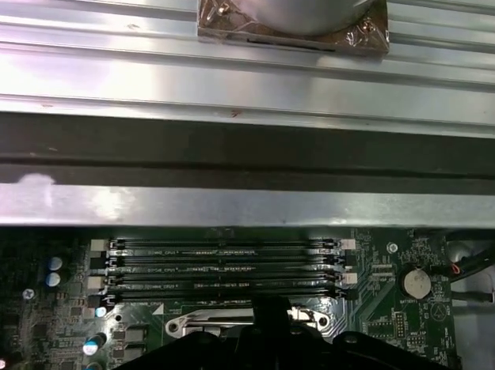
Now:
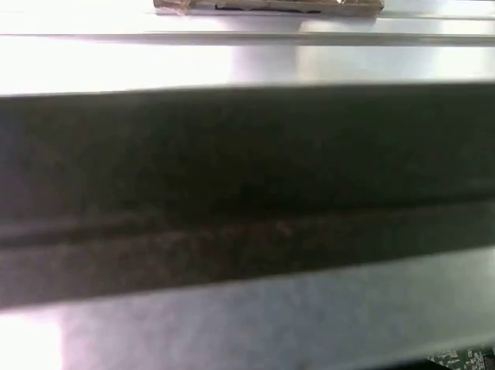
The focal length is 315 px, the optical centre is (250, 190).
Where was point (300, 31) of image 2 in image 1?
[317, 65]
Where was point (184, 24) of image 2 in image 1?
[218, 51]
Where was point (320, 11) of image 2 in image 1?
[334, 50]
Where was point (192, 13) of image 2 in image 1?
[227, 42]
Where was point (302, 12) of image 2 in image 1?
[320, 49]
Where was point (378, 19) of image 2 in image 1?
[383, 60]
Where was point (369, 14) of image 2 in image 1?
[376, 56]
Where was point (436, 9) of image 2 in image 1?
[436, 57]
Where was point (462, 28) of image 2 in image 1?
[457, 75]
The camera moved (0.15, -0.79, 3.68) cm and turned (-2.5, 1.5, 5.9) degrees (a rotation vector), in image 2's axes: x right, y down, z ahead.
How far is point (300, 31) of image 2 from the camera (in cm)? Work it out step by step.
Match in image 1: (317, 65)
Lens distortion: small
Without the rotation = (317, 65) rotated by (2.5, -1.5, -5.9) degrees = (296, 44)
Disparity in y = 44 - 31 = 13 px
Pixels from centre = 44 - 190 = -146 px
Depth = (focal length × move down - pixels from centre × move ahead) / disparity = (315 × (-0.79) - (-146) × 3.68) / 13 = (-248.85 - (-537.28)) / 13 = 288.43 / 13 = 22.2 cm
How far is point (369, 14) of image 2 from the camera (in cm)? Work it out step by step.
Match in image 1: (376, 56)
Lens distortion: small
Without the rotation = (376, 56) rotated by (2.5, -1.5, -5.9) degrees = (354, 29)
Disparity in x = 354 - 369 = -15 px
Pixels from centre = 354 - 250 = 104 px
Depth = (focal length × move right - pixels from centre × move ahead) / disparity = (315 × 0.15 - 104 × 3.68) / (-15) = (47.25 - 382.72) / (-15) = -335.47 / (-15) = 22.4 cm
